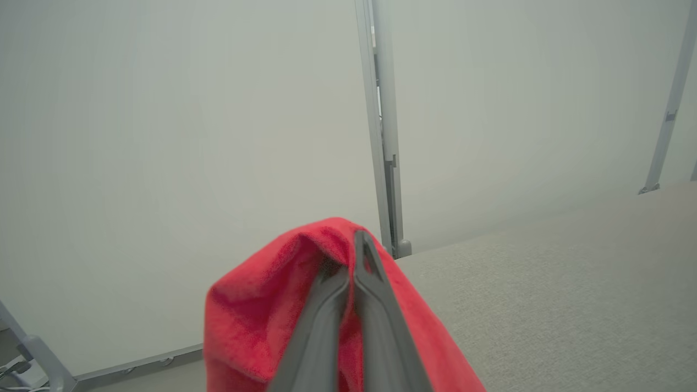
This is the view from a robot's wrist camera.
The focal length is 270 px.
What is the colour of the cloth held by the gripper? Bright red
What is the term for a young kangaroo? A joey
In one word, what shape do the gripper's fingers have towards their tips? Tapered
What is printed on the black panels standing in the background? The panels in the background are not black; they are plain and pale.
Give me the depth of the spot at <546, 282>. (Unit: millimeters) 378 mm
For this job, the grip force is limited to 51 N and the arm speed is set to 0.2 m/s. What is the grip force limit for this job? 51 N
